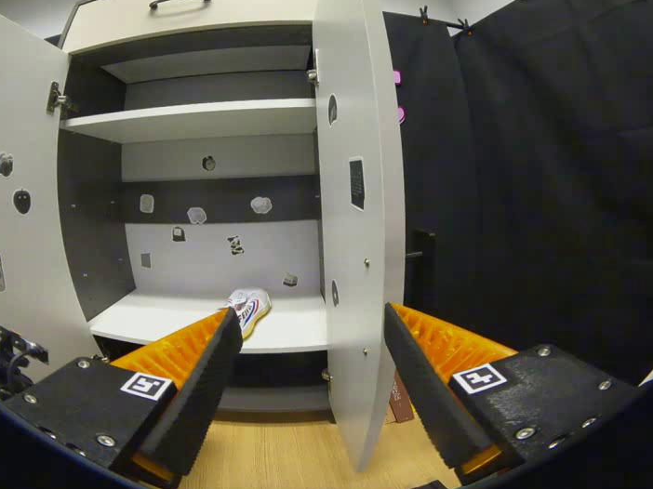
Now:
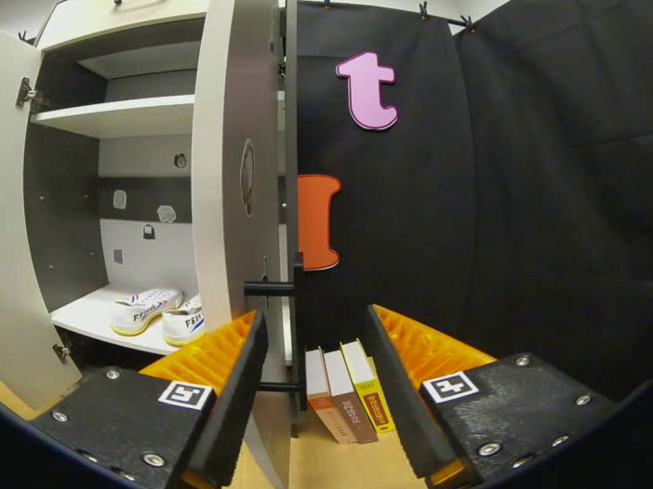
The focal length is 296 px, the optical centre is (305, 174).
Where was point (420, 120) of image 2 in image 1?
[424, 119]
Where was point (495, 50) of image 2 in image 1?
[492, 53]
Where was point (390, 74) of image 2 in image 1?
[398, 77]
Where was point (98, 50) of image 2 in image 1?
[127, 55]
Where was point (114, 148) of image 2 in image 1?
[137, 152]
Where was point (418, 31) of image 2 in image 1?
[419, 34]
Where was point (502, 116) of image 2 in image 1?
[500, 115]
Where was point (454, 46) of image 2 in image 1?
[453, 49]
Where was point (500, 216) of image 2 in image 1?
[501, 206]
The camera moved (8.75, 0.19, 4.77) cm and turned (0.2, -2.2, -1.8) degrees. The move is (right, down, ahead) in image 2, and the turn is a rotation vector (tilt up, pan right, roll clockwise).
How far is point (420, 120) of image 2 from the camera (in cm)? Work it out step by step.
In image 1: (424, 119)
Lens distortion: too large to triangulate
Depth ≈ 86.9 cm
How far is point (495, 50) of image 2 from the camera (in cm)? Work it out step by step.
In image 1: (492, 53)
Lens distortion: too large to triangulate
Depth ≈ 82.3 cm
